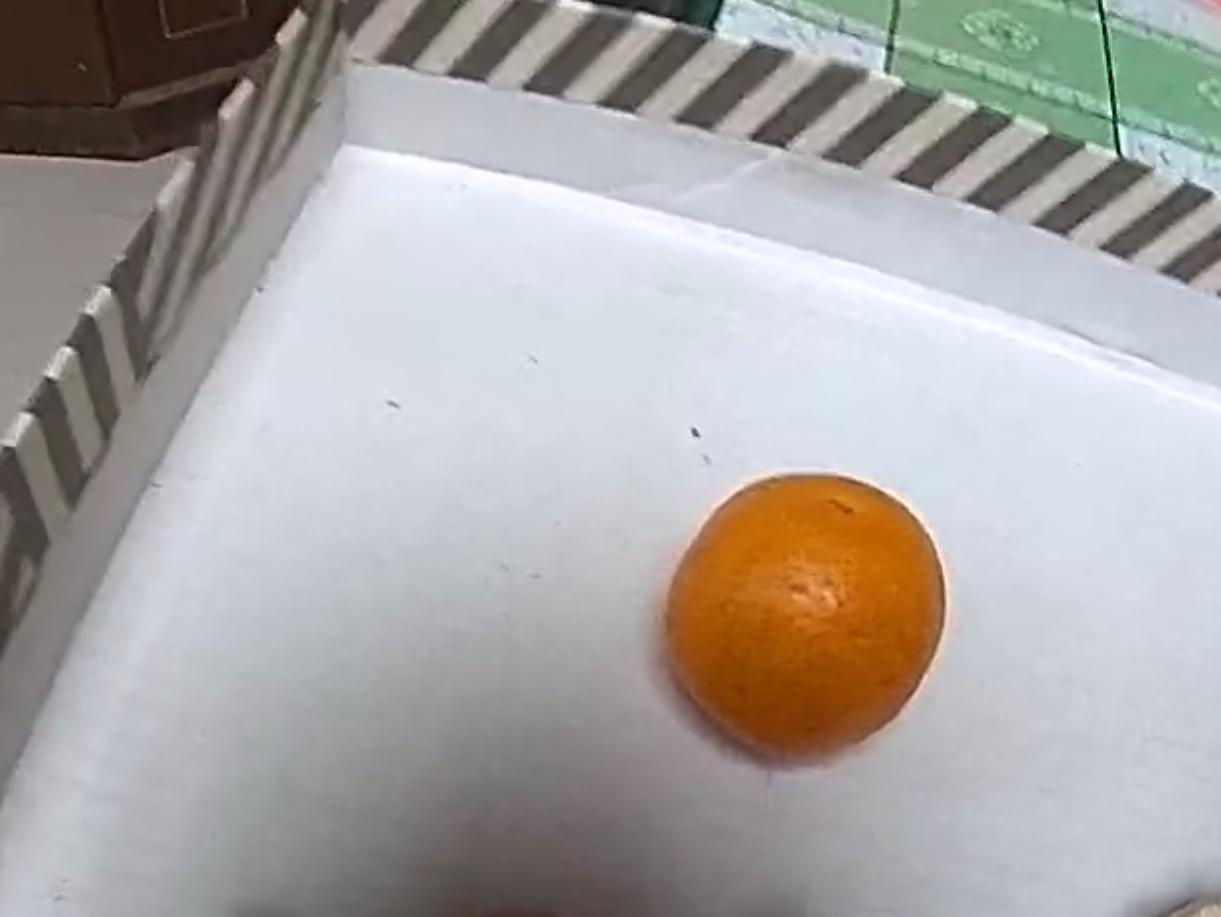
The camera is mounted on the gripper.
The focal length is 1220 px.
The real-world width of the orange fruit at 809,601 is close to 3.2 centimetres.
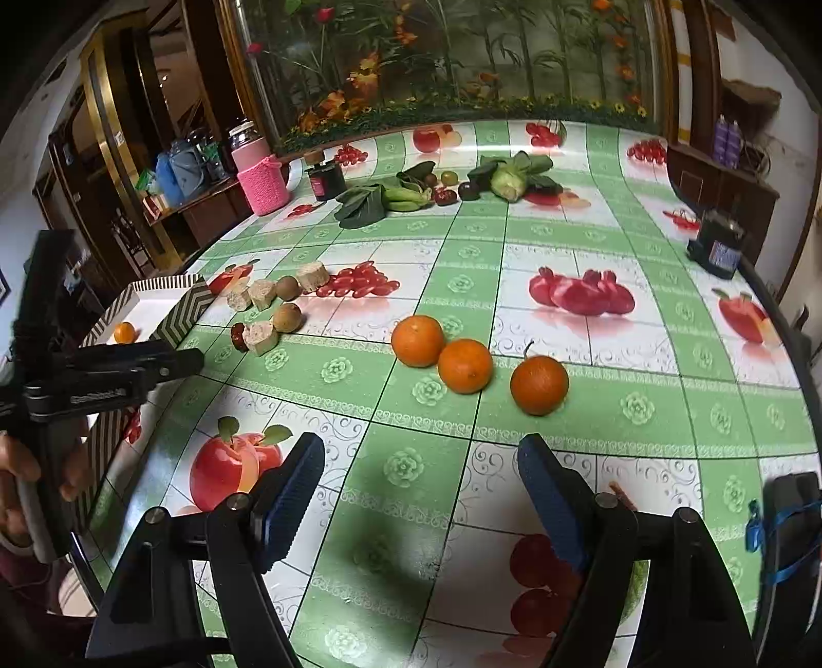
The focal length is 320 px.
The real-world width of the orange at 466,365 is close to 3.0 centimetres.
